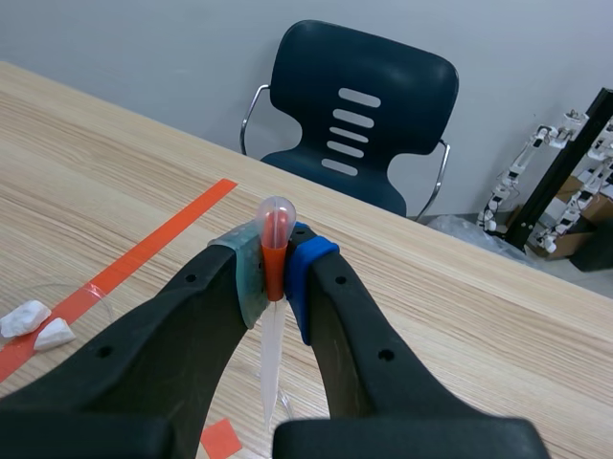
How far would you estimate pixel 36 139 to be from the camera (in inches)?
16.32

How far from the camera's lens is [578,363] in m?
0.322

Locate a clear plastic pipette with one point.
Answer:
(273,249)

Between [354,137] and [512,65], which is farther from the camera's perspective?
[512,65]

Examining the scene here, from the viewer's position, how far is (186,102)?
1046 millimetres

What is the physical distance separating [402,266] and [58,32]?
975 mm

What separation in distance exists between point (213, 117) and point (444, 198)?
39.08 inches

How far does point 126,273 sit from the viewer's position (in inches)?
11.77

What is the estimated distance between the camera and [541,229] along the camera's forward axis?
163.7cm

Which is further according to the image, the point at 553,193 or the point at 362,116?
the point at 553,193

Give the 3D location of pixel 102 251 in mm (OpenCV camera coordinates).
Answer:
(-175, 20, 312)

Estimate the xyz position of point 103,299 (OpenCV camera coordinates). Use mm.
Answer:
(-155, 54, 277)

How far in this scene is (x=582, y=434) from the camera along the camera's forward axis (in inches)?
10.65

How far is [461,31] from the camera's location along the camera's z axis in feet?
3.520

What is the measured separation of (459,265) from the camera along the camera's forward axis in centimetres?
39.3

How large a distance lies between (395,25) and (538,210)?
3.318ft

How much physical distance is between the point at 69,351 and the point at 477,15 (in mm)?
1232
